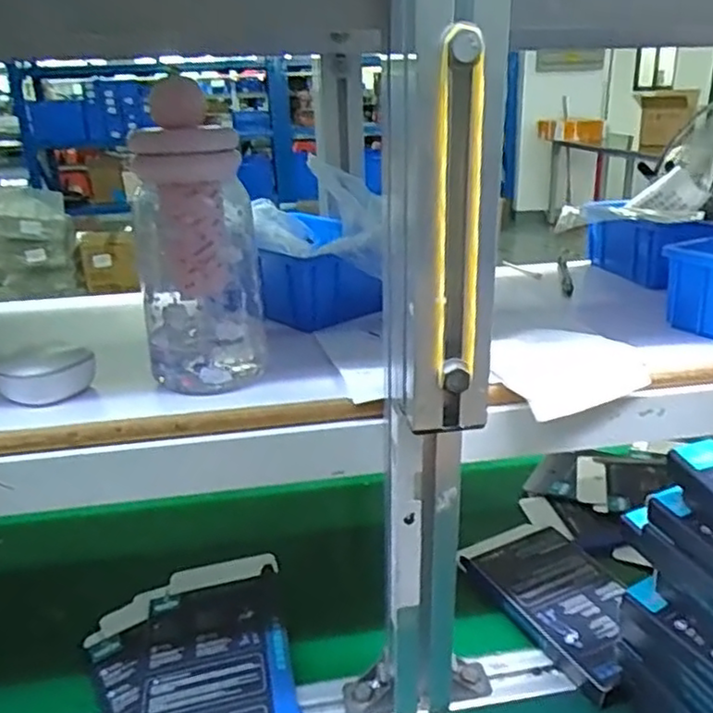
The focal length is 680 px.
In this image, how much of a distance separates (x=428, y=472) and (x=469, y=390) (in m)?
0.082

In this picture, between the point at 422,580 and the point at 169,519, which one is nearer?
the point at 422,580

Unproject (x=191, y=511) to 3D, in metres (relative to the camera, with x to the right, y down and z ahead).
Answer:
(-0.165, 0.156, 0.684)

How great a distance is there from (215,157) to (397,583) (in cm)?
30.0

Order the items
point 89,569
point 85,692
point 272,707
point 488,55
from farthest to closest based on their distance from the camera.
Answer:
1. point 89,569
2. point 85,692
3. point 272,707
4. point 488,55

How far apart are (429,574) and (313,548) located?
1.090 ft

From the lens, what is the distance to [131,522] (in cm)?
66.3

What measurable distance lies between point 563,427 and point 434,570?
5.06 inches

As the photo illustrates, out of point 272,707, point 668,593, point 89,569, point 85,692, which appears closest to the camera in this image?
point 668,593

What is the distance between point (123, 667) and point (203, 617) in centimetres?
6.9

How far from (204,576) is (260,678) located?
12.4 cm

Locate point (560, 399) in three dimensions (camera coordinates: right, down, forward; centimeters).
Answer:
(13.4, 2.9, 44.3)

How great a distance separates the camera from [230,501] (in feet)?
2.280

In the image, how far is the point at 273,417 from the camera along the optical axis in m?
0.435

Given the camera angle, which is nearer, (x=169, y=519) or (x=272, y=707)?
(x=272, y=707)

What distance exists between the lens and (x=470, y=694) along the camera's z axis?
493 millimetres

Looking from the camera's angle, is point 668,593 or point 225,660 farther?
point 225,660

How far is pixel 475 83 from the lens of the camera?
11.31 inches

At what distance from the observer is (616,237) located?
0.685 metres

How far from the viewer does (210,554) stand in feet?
2.300

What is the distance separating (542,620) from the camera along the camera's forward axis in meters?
0.539

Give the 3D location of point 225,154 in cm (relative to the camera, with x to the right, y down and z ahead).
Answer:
(-8.6, -13.2, 44.3)

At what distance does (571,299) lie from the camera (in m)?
0.647
